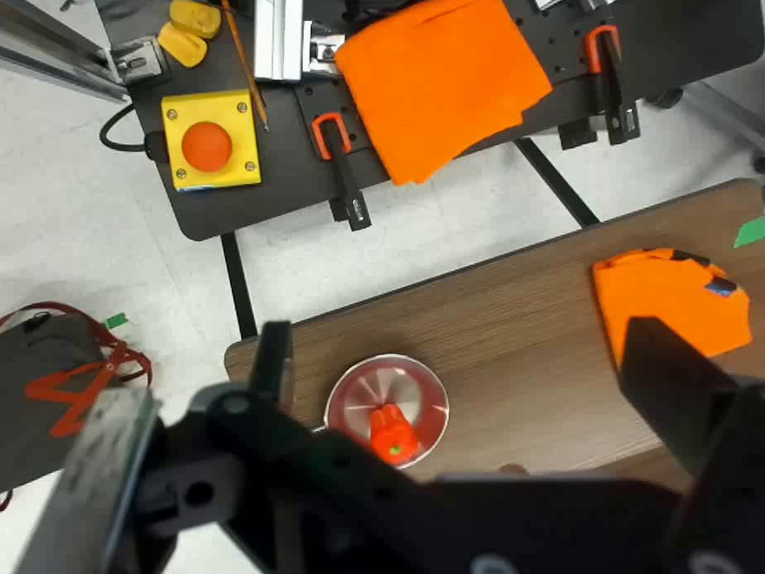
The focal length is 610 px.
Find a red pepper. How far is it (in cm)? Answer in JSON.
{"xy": [392, 435], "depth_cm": 66.0}
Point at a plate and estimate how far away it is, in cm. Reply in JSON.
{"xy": [352, 395], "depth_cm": 68.7}
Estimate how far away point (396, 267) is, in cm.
141.2
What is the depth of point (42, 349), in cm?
118.4
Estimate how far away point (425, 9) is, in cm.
55.2
